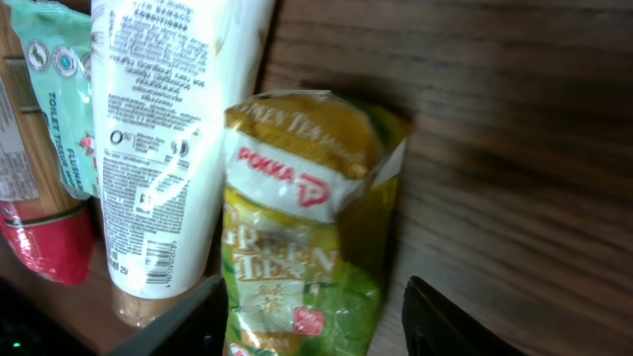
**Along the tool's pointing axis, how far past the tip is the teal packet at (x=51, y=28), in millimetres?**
That'd be 95 mm.

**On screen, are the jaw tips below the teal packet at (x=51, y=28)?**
Yes.

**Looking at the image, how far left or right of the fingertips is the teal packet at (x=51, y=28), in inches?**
About 4.9 in to the left.

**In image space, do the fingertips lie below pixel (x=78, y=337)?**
No.

